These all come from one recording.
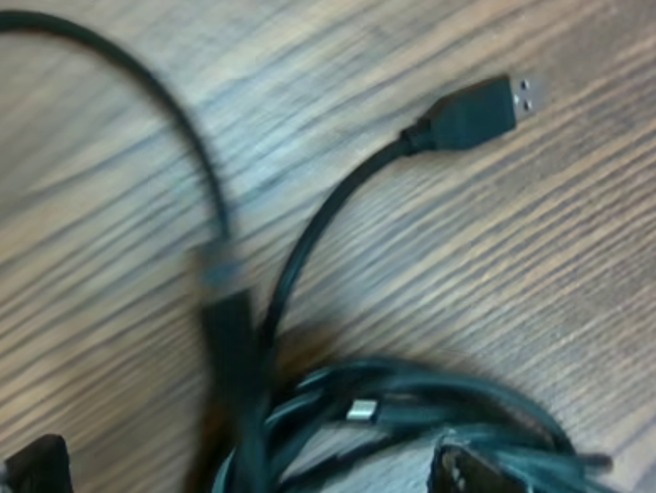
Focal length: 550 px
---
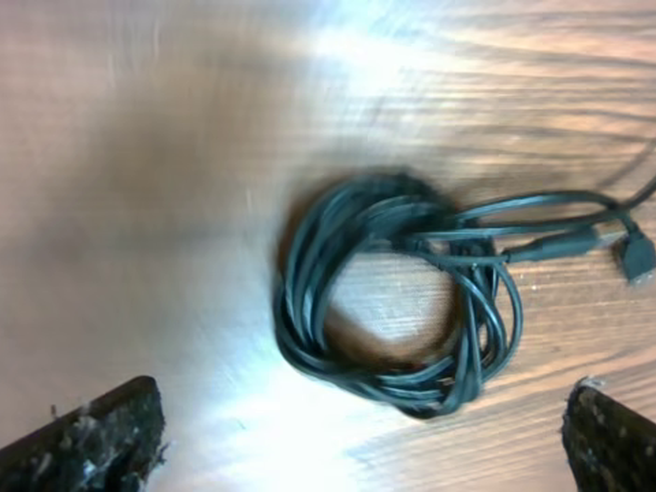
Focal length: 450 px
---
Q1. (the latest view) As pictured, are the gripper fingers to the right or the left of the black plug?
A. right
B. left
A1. B.

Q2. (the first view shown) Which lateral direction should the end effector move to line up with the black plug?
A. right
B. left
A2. A.

